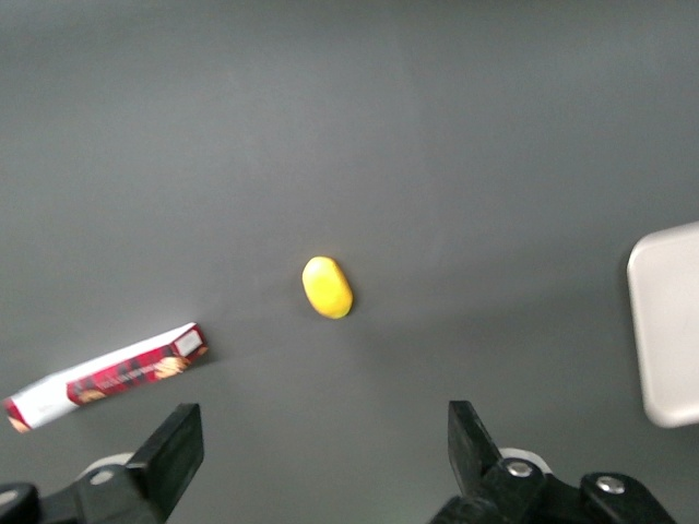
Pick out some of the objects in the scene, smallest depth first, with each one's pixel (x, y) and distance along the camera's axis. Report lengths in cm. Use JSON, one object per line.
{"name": "red white box", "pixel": [166, 355], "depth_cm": 51.0}
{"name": "white plastic tray", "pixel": [663, 268], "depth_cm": 55.0}

